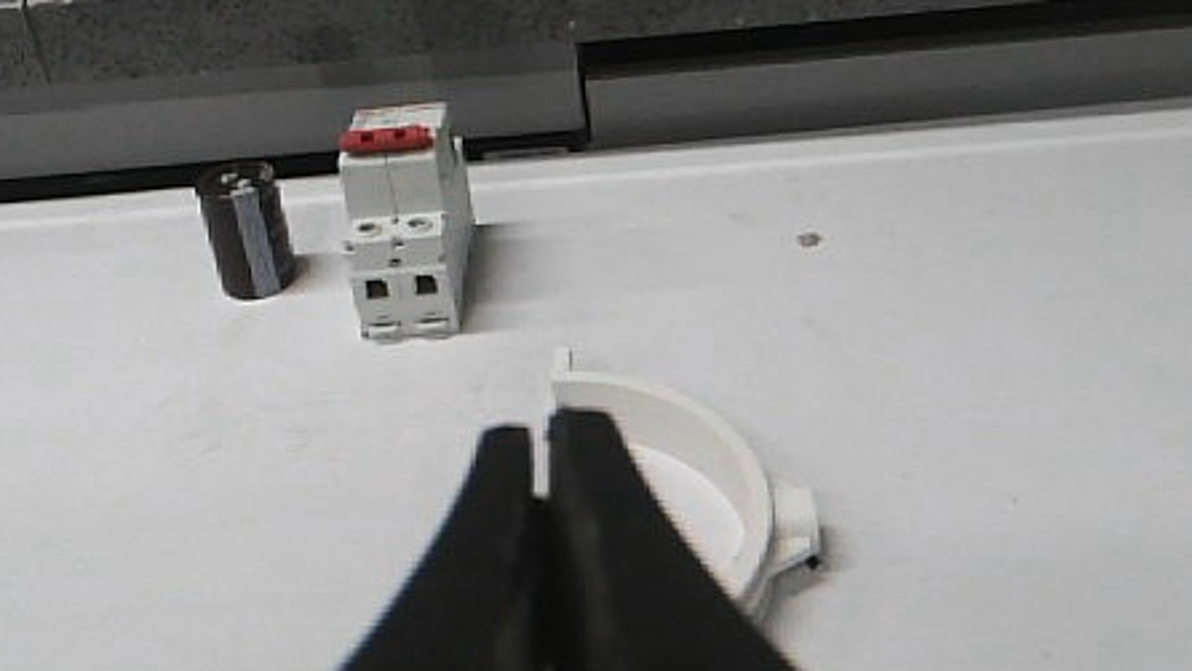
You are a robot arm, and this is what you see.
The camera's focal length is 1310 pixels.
Can I get the width of the black cylinder @ (236, 193)?
Answer: about 2.9 cm
